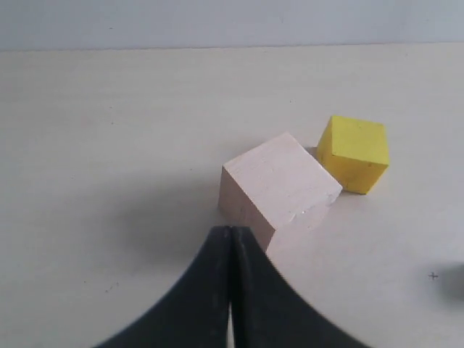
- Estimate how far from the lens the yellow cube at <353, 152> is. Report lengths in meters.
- About 0.381 meters from the camera.
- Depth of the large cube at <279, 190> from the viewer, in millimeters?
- About 319 millimeters.
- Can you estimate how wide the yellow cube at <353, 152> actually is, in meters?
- Close to 0.086 meters.
